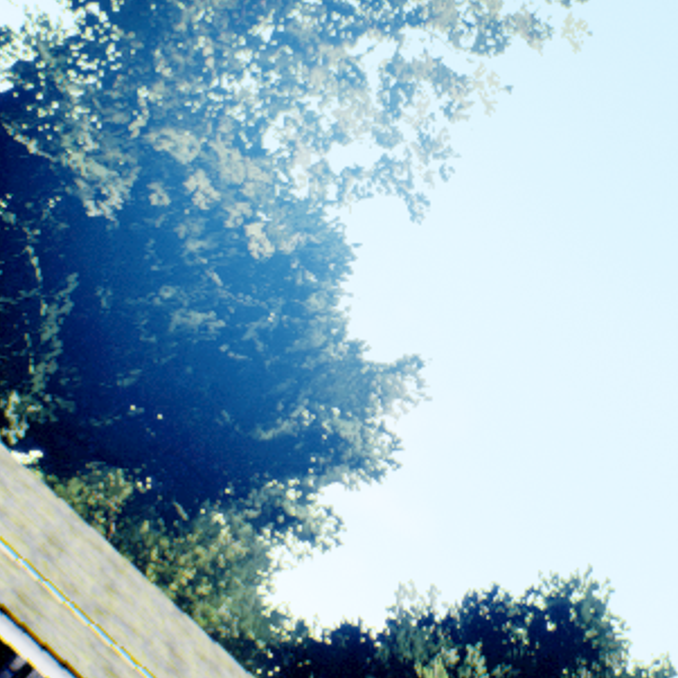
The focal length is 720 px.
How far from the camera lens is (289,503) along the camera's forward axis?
50068 mm

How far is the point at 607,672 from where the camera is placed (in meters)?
53.4

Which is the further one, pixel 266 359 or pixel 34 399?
pixel 266 359

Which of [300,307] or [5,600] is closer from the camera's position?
[5,600]

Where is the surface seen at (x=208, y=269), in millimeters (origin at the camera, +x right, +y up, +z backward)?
(-8482, 5010, -50561)

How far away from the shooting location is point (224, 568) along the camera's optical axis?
263 ft

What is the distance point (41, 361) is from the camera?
46.8 m

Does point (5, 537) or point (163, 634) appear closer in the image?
point (5, 537)

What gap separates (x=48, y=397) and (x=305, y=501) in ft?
57.9

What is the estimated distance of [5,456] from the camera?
81.9 feet

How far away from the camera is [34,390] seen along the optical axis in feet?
141

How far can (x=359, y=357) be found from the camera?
5291 cm

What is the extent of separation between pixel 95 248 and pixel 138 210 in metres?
4.92

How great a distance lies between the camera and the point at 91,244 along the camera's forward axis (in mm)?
50524

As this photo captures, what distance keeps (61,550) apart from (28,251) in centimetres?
2660

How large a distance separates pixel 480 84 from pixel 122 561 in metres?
20.2

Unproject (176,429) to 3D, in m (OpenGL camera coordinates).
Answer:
(-10.12, -5.54, -50.16)

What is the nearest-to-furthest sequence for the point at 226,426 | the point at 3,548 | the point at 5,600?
the point at 5,600
the point at 3,548
the point at 226,426

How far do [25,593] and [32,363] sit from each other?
2858 centimetres

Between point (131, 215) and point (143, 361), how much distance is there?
378 inches

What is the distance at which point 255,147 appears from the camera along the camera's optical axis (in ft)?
167

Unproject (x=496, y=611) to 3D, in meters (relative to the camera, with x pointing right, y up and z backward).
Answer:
(12.53, -20.72, -56.84)

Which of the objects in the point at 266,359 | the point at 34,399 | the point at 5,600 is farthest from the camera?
the point at 266,359
